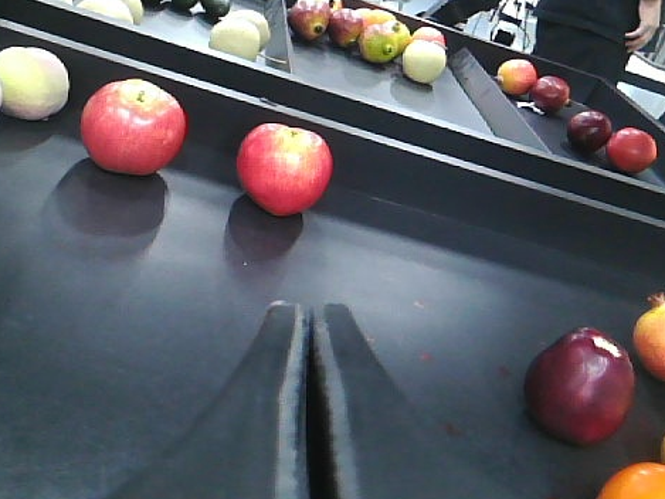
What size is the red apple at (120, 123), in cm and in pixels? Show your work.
Physical span ≈ 9.8 cm
Endpoints: (81, 117), (184, 135)
Apparent span = √((184 - 81)² + (135 - 117)²) = 105 px
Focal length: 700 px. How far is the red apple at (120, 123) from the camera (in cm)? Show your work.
Distance from the camera = focal length · physical span / apparent span = 700 · 9.8 / 105 = 65.3 cm
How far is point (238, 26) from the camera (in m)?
1.03
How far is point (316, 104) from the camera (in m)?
0.92
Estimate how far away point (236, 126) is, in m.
0.81
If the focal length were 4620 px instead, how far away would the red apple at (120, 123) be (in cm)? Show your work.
Distance from the camera = focal length · physical span / apparent span = 4620 · 9.8 / 105 = 431.2 cm
